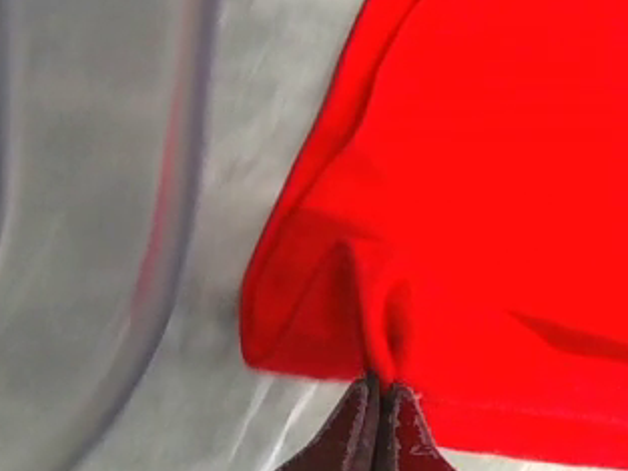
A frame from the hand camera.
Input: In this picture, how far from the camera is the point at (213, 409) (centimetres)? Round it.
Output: about 19 centimetres
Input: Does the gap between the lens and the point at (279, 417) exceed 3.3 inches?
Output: yep
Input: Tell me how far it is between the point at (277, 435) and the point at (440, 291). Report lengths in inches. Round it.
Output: about 2 inches
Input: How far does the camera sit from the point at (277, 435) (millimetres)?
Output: about 197 millimetres
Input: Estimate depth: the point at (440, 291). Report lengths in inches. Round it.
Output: about 8 inches
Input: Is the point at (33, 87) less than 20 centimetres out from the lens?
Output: yep
